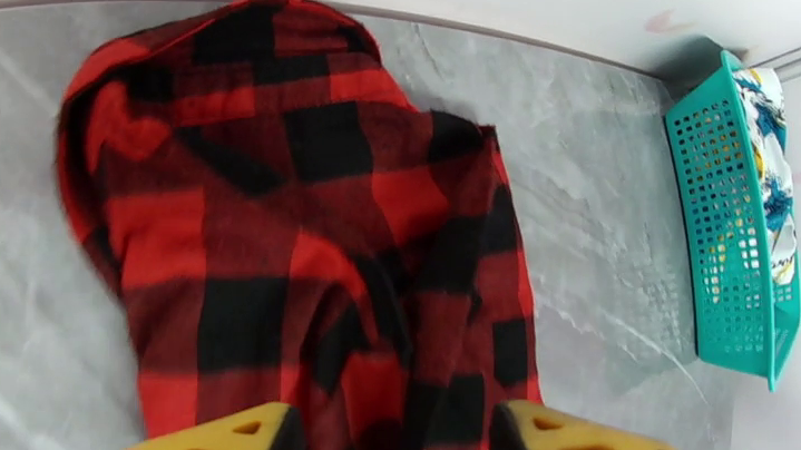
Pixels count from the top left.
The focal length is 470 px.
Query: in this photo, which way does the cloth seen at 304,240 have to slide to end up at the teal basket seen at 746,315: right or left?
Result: Right
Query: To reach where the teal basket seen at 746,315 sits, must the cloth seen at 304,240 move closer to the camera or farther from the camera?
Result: Farther
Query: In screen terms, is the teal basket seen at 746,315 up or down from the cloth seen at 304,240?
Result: Down
